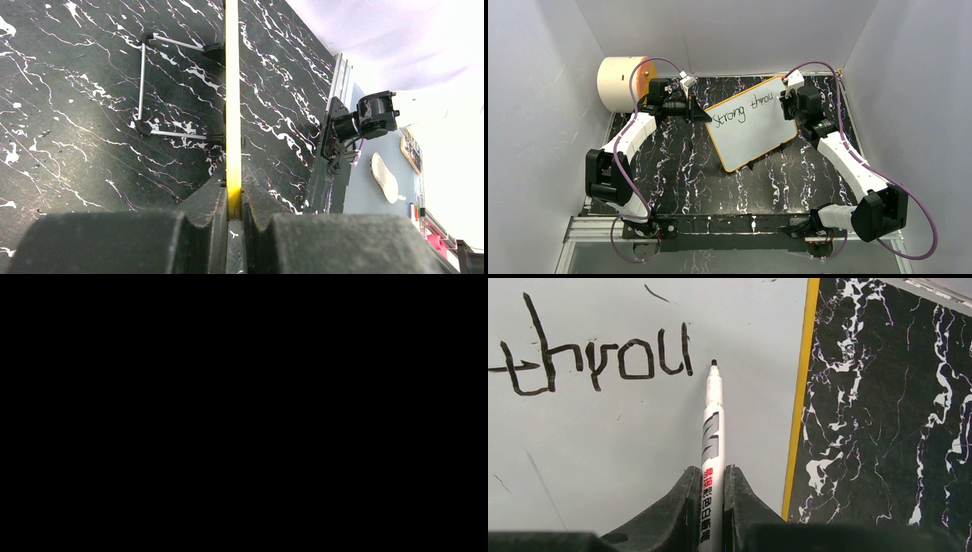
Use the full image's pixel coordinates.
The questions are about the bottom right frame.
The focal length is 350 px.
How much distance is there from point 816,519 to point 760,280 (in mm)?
280

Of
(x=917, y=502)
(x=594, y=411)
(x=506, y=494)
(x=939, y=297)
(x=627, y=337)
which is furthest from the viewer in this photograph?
(x=939, y=297)

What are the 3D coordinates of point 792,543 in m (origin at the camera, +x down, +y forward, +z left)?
(0.013, 0.033, -0.006)

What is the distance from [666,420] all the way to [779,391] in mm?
68

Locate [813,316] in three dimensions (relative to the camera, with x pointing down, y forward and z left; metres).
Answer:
(-0.050, 0.179, -0.043)

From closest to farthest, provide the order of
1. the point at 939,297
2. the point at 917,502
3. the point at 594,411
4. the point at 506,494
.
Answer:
the point at 594,411, the point at 506,494, the point at 917,502, the point at 939,297

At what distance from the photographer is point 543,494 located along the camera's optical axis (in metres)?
0.22

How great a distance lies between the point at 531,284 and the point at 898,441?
39.5 centimetres

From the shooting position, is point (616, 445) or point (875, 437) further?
point (875, 437)

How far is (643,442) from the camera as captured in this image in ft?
0.69

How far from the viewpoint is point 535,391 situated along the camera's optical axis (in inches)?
7.07

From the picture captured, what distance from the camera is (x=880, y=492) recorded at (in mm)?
387

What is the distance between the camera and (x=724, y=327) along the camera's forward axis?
0.17m

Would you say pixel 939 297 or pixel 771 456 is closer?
pixel 771 456

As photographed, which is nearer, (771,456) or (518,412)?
(518,412)

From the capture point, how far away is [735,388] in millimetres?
197

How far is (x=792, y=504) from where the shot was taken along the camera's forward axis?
0.37 metres

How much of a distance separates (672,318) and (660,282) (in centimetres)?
1.7

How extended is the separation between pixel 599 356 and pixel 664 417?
1.95 inches

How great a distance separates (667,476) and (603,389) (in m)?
0.08

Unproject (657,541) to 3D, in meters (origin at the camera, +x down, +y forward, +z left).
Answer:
(0.026, 0.071, 0.015)

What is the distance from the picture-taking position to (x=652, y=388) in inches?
7.46

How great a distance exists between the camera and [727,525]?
0.10 m
